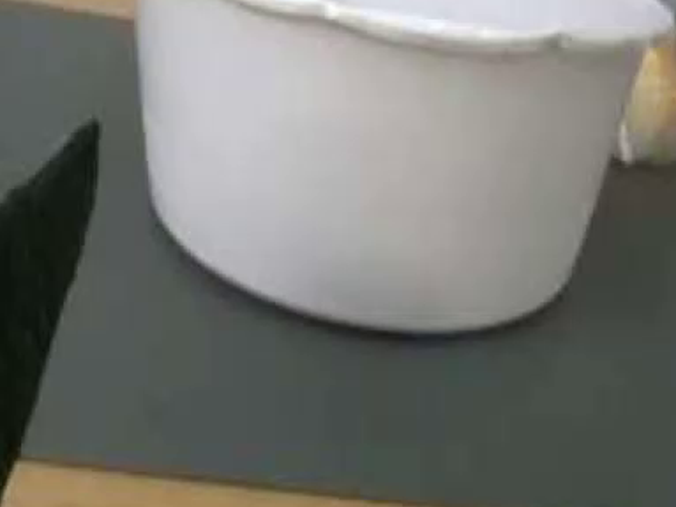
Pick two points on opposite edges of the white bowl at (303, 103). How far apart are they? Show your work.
True size ≈ 17.0 cm
Opposite edges: (140, 74), (606, 158)
Apparent size = sqrt((606 - 140)^2 + (158 - 74)^2) = 474 px
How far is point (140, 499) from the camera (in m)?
0.23
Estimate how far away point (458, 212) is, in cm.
28.0
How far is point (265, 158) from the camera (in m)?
0.28
